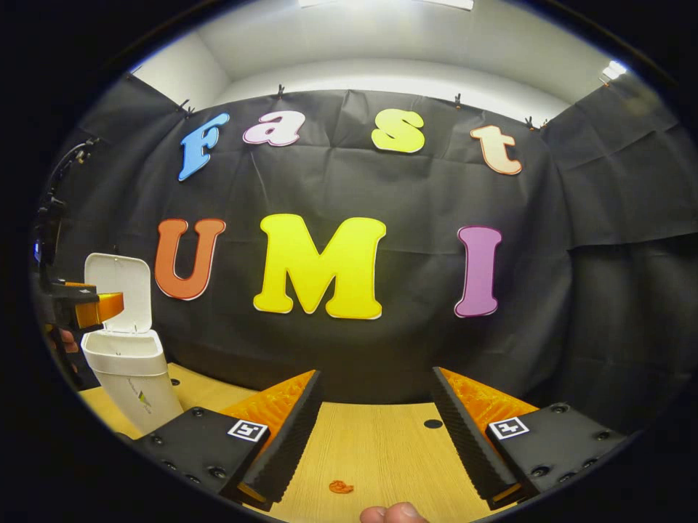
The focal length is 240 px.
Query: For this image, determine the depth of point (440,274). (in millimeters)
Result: The depth is 607 millimeters.
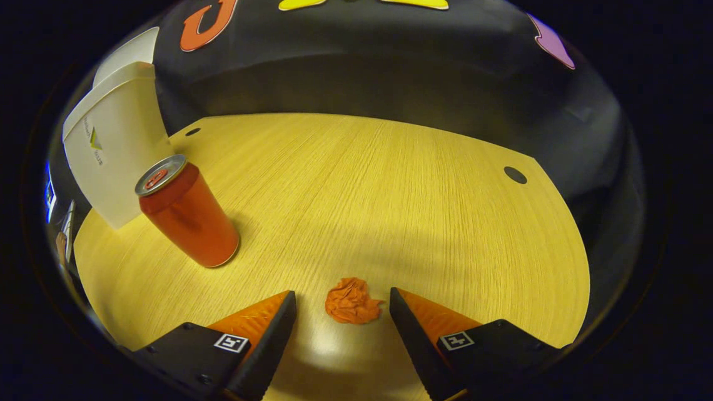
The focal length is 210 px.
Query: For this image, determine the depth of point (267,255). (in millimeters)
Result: The depth is 174 millimeters.
